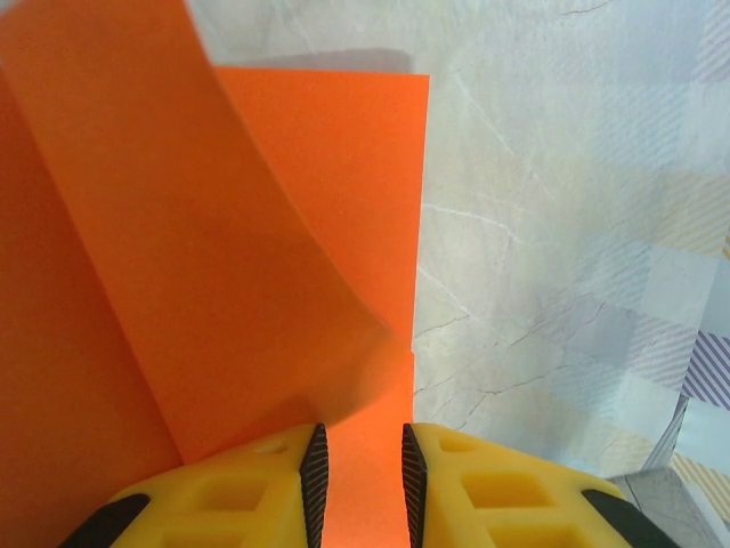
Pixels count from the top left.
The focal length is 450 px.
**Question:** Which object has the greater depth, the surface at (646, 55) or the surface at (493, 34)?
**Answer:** The surface at (646, 55), by depth.

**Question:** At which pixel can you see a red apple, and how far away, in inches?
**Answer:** This photo doesn't show any red apple.

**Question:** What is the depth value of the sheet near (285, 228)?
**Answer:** It's 2.9 inches away.

